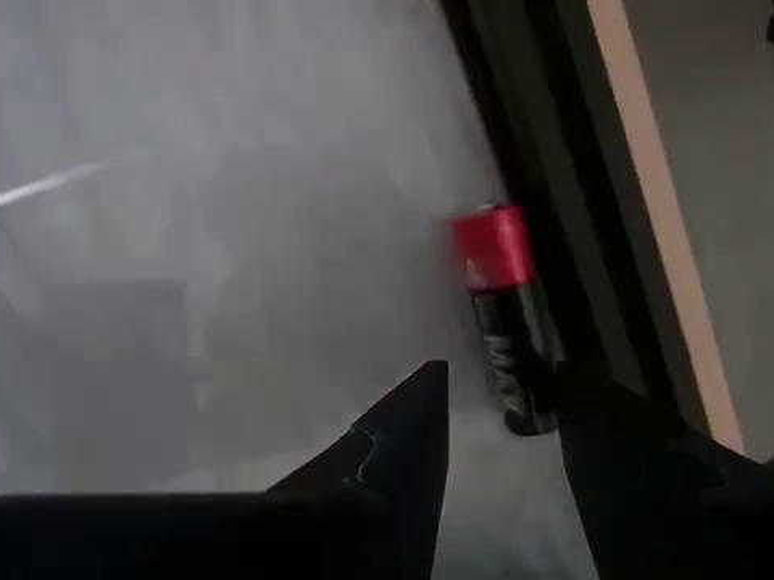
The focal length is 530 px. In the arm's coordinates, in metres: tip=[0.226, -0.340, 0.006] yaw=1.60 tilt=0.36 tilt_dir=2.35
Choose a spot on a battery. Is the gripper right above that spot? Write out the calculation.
Battery: pixel (503, 335)
Where the gripper would land: (489, 373)
Offset right in the image: about 0.002 m
Offset up in the image: about 0.009 m
Image right, in the arm's axes = (cos(yaw), sin(yaw)) = (cos(1.60), sin(1.60)) = (-0.029, 1.000)
Image up, in the arm's axes = (-sin(yaw), cos(yaw)) = (-1.000, -0.029)
Move = offset right * image right + offset up * image up = 0.002 * (-0.029, 1.000) + 0.009 * (-1.000, -0.029) = (-0.009, 0.002) m
New position = tip + move = (0.226, -0.340) + (-0.009, 0.002) = (0.217, -0.338) m
Distance to move = sqrt((-0.009)^2 + 0.002^2) = 0.009 m
Lined up (within 0.02 m)? 0.009 < 0.02, so yes
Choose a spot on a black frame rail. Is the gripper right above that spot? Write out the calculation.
Black frame rail: pixel (550, 192)
Where the gripper would land: (489, 373)
Offset right in the image: about 0.012 m
Offset up in the image: about 0.040 m
Image right, in the arm's axes = (cos(yaw), sin(yaw)) = (cos(1.60), sin(1.60)) = (-0.029, 1.000)
Image up, in the arm's axes = (-sin(yaw), cos(yaw)) = (-1.000, -0.029)
Move = offset right * image right + offset up * image up = 0.012 * (-0.029, 1.000) + 0.040 * (-1.000, -0.029) = (-0.040, 0.011) m
New position = tip + move = (0.226, -0.340) + (-0.040, 0.011) = (0.186, -0.329) m
Distance to move = sqrt((-0.040)^2 + 0.011^2) = 0.041 m
Lined up (within 0.02 m)? 0.041 >= 0.02, so no
